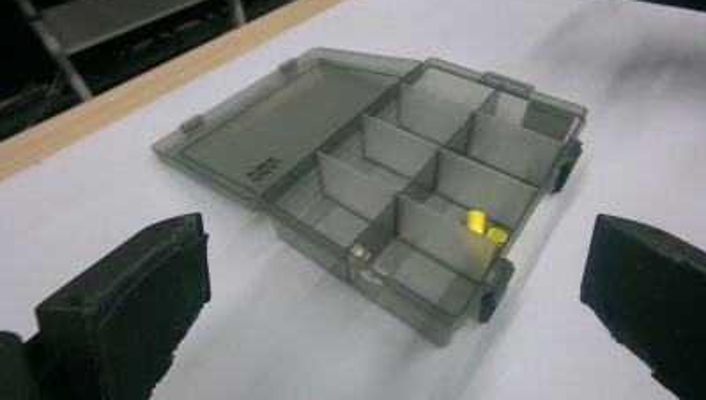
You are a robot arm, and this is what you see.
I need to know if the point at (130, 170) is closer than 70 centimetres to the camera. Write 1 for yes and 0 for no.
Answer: 1
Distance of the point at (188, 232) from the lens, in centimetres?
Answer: 7.9 centimetres.
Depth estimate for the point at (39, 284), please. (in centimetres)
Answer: The depth is 24.4 centimetres.
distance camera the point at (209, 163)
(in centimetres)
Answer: It's roughly 30.5 centimetres from the lens.
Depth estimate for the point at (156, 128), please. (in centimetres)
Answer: Roughly 34.5 centimetres.
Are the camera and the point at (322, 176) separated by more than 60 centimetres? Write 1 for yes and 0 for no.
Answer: 0
